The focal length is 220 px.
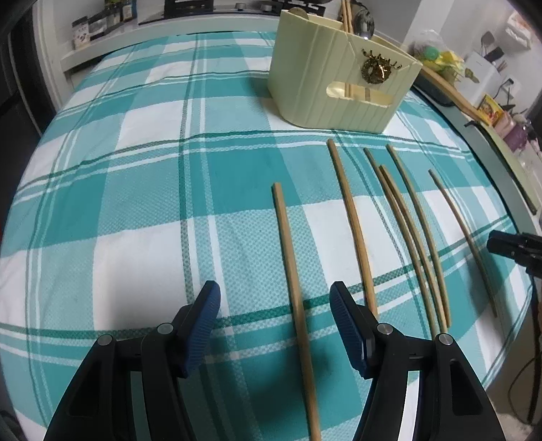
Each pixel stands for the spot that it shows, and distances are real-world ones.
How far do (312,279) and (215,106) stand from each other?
222mm

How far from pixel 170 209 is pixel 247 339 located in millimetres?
112

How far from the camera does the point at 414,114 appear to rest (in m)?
0.346

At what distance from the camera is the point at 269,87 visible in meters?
0.270

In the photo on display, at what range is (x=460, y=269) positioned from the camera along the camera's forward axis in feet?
0.587

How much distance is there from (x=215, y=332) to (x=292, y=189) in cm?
12.9

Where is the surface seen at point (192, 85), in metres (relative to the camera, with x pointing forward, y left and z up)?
(0.261, 0.113, 0.195)

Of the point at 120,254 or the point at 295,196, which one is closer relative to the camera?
the point at 120,254

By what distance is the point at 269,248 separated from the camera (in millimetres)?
159

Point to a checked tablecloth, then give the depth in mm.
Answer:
(132, 206), 156 mm

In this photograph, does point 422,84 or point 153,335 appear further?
point 422,84

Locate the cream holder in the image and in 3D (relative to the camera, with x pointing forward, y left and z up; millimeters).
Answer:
(332, 78), at (182, -61, 144)

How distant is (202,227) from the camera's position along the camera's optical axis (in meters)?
0.158

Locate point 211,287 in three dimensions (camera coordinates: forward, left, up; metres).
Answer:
(0.110, 0.031, -0.035)

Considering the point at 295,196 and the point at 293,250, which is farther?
the point at 295,196

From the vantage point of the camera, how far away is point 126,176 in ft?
0.559

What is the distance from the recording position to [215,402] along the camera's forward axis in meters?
0.099

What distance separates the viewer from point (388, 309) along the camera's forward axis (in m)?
0.146

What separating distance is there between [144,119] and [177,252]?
17.9 centimetres
